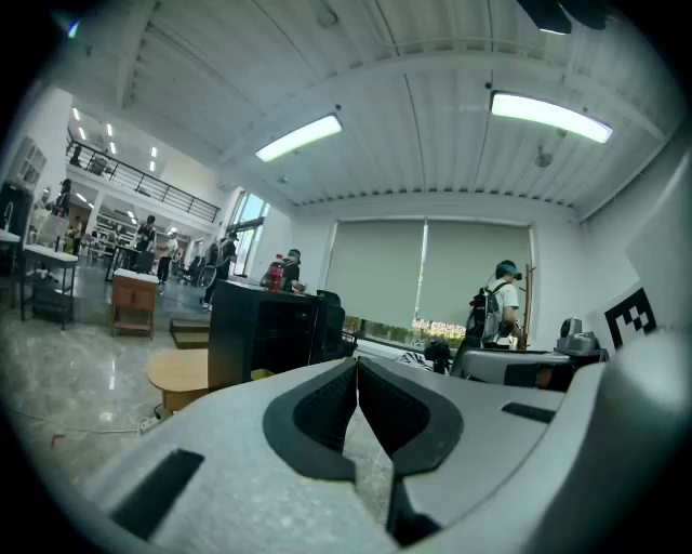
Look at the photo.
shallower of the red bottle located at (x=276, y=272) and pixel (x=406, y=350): The red bottle located at (x=276, y=272)
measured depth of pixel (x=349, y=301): 2.82 m
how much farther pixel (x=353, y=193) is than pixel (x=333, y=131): 1.54 m
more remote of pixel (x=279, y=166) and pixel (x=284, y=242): Pixel (x=284, y=242)
